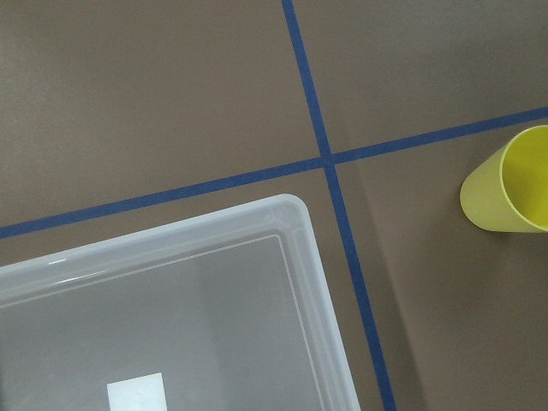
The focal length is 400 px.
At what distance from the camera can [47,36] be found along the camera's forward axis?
369 millimetres

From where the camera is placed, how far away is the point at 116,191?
0.35m

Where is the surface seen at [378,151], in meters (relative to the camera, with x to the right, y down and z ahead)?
(0.094, -0.051, 0.360)

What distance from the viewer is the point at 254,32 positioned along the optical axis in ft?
1.23

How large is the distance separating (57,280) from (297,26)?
0.31 metres

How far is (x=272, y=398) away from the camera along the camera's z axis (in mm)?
326

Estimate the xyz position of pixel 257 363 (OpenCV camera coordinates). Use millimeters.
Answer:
(-14, 129, 330)

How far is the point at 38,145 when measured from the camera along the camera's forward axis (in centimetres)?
35.4

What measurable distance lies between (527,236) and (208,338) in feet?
0.96

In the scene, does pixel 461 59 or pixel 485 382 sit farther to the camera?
pixel 461 59

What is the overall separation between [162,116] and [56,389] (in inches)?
9.68

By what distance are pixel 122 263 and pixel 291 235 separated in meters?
0.15

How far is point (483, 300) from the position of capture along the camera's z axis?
34.3 centimetres

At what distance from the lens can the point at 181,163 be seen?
13.96 inches

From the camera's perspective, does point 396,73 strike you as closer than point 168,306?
No

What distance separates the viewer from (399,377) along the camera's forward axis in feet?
1.09

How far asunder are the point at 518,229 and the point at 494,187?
0.04m

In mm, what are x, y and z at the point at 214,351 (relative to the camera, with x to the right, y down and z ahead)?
(-50, 119, 330)

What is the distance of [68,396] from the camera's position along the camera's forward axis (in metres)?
0.32

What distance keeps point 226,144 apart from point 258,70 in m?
0.08

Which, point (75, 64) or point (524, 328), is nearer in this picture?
point (524, 328)
